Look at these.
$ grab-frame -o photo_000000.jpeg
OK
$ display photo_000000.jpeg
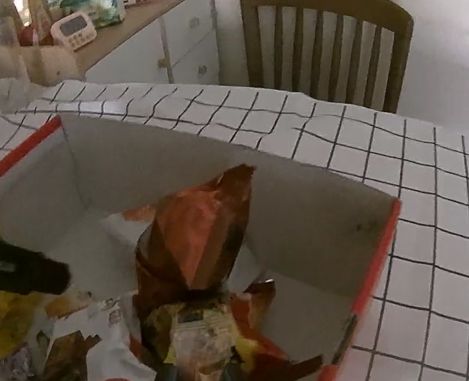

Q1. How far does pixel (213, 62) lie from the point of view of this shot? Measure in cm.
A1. 112.0

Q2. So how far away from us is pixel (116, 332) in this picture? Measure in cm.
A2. 20.3

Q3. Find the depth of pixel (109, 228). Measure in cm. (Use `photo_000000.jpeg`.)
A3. 31.4

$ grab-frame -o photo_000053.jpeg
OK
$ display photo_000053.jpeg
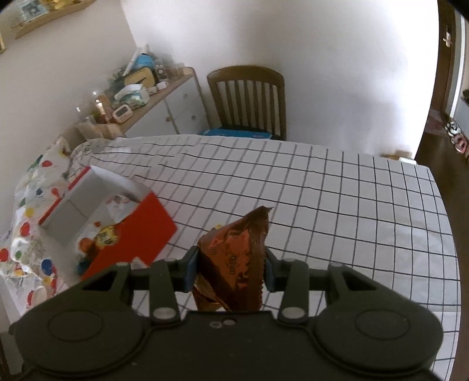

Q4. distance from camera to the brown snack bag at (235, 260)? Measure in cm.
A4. 11.0

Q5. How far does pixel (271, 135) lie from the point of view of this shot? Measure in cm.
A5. 103.0

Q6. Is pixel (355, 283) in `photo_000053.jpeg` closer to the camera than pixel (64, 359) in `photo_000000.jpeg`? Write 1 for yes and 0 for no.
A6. 1

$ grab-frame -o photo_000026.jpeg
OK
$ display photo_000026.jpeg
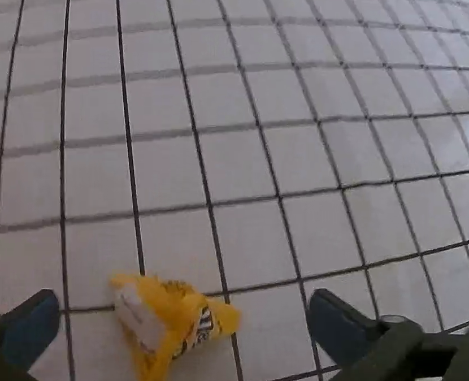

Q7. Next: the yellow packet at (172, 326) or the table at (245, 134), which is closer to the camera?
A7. yellow packet

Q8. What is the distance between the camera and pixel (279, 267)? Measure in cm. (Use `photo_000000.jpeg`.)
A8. 30.6

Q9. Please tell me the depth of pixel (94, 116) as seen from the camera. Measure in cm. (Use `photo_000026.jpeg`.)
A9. 22.7

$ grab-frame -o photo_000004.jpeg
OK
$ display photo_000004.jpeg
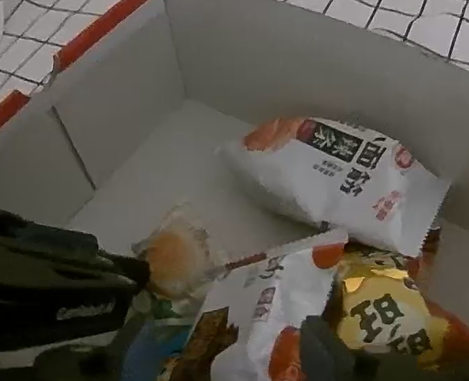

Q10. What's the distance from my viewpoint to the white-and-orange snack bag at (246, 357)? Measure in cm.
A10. 17.1

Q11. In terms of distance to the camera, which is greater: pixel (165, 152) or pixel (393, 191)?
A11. pixel (165, 152)

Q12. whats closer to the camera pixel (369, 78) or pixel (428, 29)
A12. pixel (369, 78)

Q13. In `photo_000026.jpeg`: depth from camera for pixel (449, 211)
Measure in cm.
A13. 23.3

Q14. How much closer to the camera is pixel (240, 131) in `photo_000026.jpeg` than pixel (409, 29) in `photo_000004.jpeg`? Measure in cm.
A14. 14.7

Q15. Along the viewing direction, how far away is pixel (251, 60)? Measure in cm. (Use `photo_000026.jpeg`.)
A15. 26.5

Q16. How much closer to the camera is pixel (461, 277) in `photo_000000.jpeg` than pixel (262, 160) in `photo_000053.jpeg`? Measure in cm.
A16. 17.1

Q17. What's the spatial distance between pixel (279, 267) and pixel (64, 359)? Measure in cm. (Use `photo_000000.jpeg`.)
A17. 16.8

